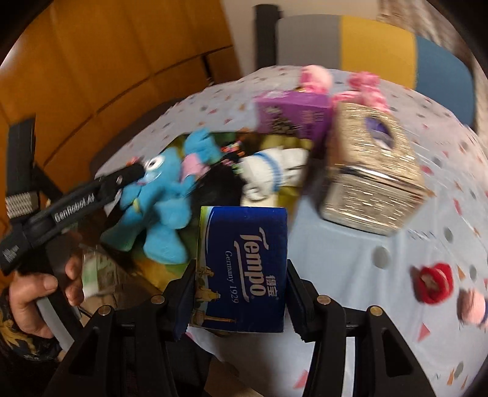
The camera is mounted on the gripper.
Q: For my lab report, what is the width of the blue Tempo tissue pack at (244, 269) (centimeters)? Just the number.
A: 4.9
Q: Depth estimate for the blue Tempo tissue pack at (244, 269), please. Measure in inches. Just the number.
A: 3.7
